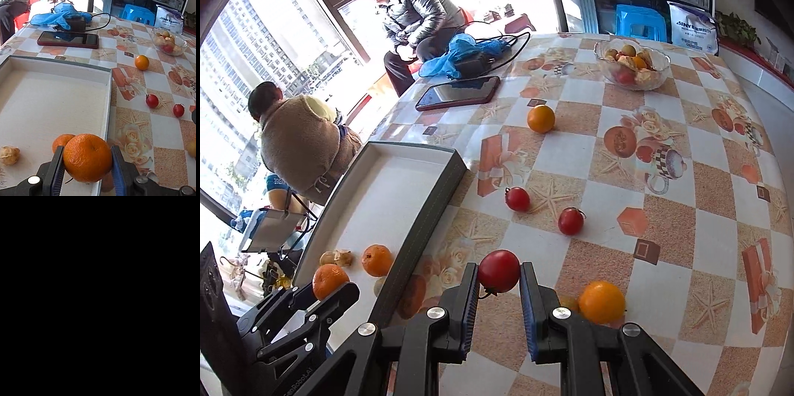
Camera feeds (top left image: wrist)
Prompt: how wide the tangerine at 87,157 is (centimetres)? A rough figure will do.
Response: 3

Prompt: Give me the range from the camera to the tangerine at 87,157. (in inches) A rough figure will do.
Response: 4

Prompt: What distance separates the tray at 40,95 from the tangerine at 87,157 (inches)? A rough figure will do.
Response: 7

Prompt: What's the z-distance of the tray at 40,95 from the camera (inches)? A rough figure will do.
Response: 10

